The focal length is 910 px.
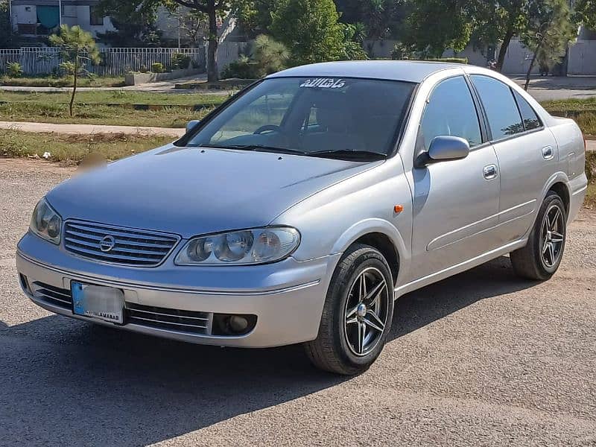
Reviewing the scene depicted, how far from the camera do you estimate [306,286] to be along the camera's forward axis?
4.34m

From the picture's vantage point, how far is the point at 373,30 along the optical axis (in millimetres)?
69750

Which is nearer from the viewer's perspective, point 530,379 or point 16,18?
point 530,379

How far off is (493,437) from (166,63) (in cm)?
5455

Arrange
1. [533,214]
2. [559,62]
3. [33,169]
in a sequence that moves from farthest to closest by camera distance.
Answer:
[559,62] → [33,169] → [533,214]

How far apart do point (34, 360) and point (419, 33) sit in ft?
123

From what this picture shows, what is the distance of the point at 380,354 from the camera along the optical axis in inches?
202

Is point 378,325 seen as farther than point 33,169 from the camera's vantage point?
No

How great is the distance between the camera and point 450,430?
13.5ft

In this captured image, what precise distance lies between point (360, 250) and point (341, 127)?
3.45 feet

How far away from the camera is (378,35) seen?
70.0 metres

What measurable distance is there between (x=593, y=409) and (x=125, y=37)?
62045 mm

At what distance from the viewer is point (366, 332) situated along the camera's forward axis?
4.86 m

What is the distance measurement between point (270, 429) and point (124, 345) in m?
1.45

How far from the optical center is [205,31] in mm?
64500

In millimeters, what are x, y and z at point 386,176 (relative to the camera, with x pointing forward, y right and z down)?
(5008, 486, -260)

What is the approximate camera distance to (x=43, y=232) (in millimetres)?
4801

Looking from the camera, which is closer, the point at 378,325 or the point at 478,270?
the point at 378,325

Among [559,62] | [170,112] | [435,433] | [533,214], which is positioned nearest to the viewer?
[435,433]

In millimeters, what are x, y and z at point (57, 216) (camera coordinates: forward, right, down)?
(4711, -1244, -37)

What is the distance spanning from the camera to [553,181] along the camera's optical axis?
6648 millimetres

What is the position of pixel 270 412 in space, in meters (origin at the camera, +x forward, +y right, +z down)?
(4.30, -0.13, 0.89)

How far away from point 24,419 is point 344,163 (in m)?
2.15
